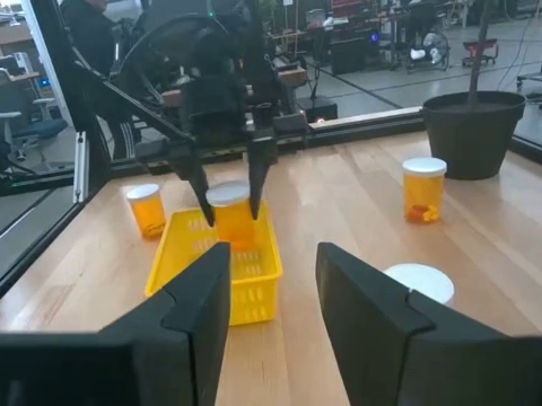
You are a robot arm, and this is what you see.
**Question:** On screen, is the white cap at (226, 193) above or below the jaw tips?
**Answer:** The white cap at (226, 193) appears above the jaw tips in the image.

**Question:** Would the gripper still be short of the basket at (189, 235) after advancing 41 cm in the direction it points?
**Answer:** No.

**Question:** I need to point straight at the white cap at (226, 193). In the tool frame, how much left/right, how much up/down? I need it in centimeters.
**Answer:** The gripper should go 3 cm left and 6 cm down.

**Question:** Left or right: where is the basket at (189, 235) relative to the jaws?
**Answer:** Left for the basket at (189, 235).

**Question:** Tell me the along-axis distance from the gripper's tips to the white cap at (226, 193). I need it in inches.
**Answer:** 10 in.

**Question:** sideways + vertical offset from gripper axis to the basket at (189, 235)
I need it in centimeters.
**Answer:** The in-plane displacement from the gripper axis to the basket at (189, 235) amounts to 7 cm left and 12 cm down.

